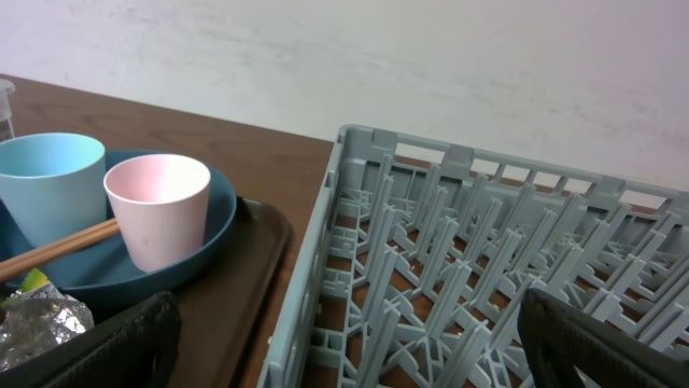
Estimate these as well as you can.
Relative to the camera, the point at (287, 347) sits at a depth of 15.6 cm.
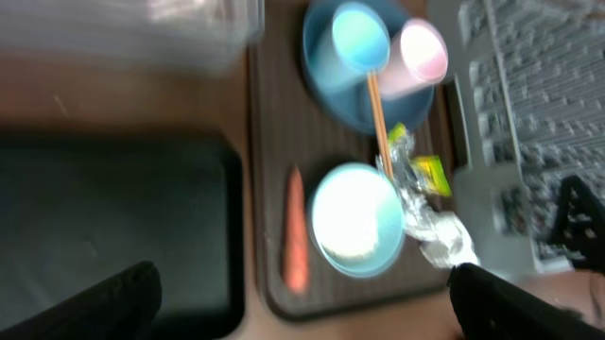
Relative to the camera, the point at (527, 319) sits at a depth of 6.3 cm.
